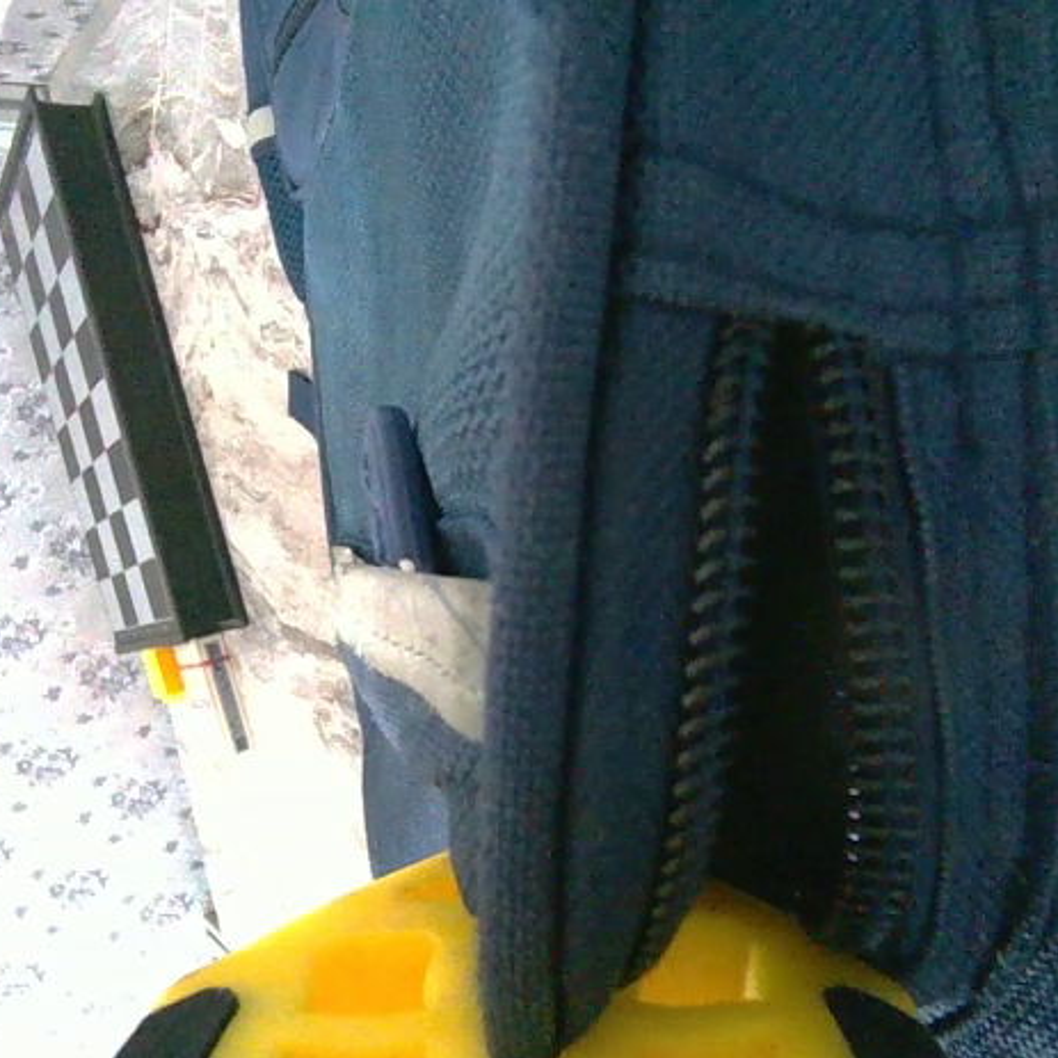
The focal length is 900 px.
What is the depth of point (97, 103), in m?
0.564
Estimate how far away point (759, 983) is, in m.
0.064
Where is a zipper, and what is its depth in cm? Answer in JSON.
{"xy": [851, 725], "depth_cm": 6.6}
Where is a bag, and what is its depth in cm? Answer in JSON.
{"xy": [780, 343], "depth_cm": 5.9}
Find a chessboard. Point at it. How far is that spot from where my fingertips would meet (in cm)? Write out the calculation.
Where the fingertips would meet: at (527, 887), depth ≈ 9.3 cm
Chessboard: at (65, 211), depth ≈ 55.3 cm
Forward = object depth - fingertip depth = 55.3 - 9.3 = 46.0 cm
Right of the fingertips ≈ -28.4 cm
Down from the fingertips ≈ -24.7 cm
Total distance = sqrt(forward^2 + right^2 + down^2) = sqrt(46.0^2 + (-28.4)^2 + (-24.7)^2) = 59.4 cm
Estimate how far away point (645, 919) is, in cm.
6.1
